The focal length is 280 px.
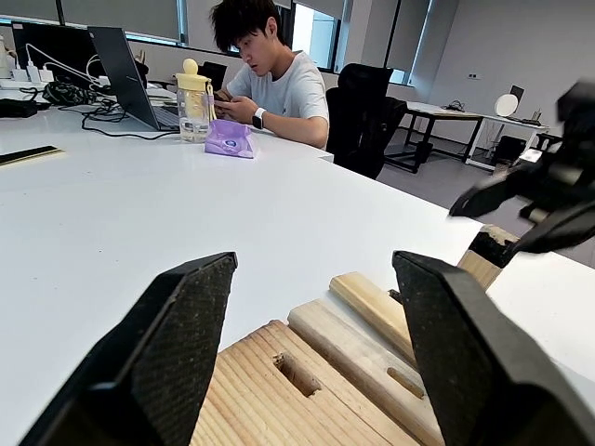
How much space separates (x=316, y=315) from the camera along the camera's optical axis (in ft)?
0.826

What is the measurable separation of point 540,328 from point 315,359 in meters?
0.279

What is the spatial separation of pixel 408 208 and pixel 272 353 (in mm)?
462

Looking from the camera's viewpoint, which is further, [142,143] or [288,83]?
[288,83]

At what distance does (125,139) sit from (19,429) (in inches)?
27.50

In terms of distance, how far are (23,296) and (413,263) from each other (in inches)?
13.35

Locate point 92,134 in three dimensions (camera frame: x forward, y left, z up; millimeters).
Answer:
(704, 532, 265)

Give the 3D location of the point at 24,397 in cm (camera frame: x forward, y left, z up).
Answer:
(18.7, 19.1, -10.6)

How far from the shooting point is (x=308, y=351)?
0.705 ft

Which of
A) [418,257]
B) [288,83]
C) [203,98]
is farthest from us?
[288,83]

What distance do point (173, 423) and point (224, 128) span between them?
2.361ft

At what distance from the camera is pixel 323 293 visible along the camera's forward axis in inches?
12.46

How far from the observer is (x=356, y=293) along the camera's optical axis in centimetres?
27.6

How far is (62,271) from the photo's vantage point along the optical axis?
0.953 ft

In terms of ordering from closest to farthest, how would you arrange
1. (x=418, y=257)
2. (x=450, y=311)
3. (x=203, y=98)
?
1. (x=450, y=311)
2. (x=418, y=257)
3. (x=203, y=98)

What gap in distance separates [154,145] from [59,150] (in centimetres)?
18.8

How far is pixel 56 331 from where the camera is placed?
0.232 metres

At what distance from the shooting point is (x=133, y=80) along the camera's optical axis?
0.724 metres

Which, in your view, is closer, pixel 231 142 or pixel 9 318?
pixel 9 318

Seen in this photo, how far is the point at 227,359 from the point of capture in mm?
199

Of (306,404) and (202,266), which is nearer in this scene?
(202,266)

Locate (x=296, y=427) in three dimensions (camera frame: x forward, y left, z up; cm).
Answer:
(16.6, 0.6, -11.0)

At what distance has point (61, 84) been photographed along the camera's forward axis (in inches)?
33.61
